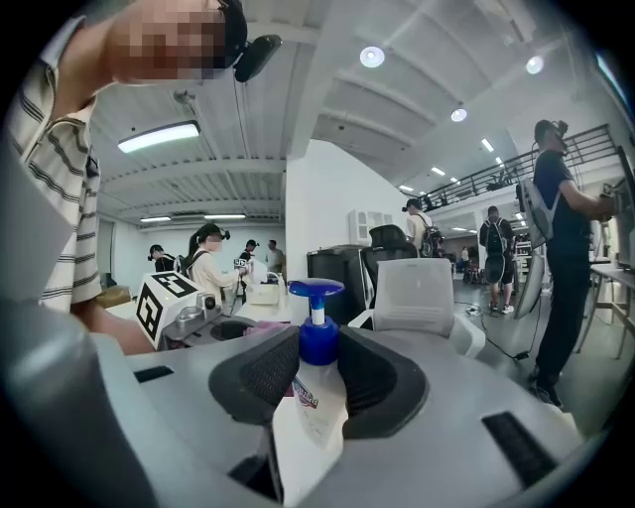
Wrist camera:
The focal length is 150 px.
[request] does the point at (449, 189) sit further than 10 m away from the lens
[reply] no
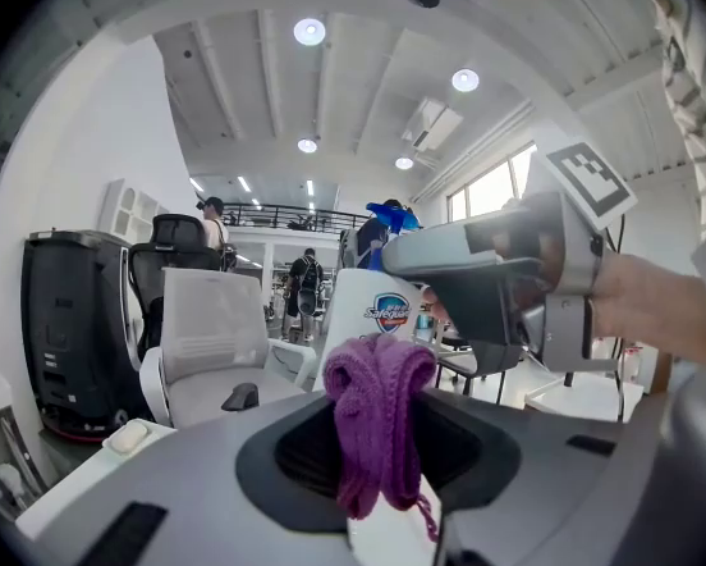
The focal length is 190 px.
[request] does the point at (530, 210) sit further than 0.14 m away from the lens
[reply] no
